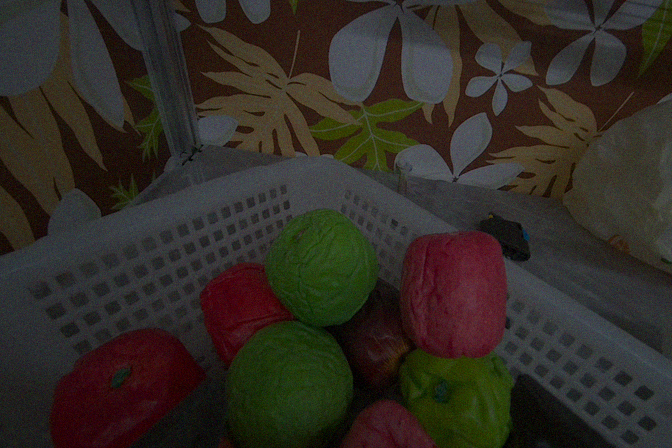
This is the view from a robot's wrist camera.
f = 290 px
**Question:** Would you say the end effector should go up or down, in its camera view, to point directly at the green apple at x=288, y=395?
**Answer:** Down.

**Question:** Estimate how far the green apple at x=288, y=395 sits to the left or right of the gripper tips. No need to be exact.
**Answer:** Left: 39 millimeters.

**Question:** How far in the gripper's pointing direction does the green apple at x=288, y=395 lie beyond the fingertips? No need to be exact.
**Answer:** 32 millimeters.

